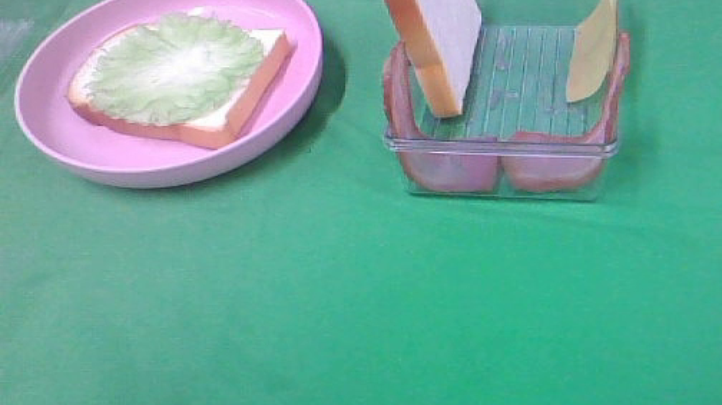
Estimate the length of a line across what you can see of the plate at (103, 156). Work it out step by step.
True span ≈ 20.1 cm
Edge pixels: (20, 124), (321, 42)
Span in pixels = √((321 − 20)² + (124 − 42)²) = 312 px
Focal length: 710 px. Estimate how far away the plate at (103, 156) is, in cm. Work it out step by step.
Depth = focal length × true span / span in pixels = 710 × 20.1 / 312 = 45.7 cm
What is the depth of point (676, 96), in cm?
47.3
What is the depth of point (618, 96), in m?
0.395
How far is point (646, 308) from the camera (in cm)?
38.2
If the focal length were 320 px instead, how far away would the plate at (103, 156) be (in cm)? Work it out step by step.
Depth = focal length × true span / span in pixels = 320 × 20.1 / 312 = 20.6 cm
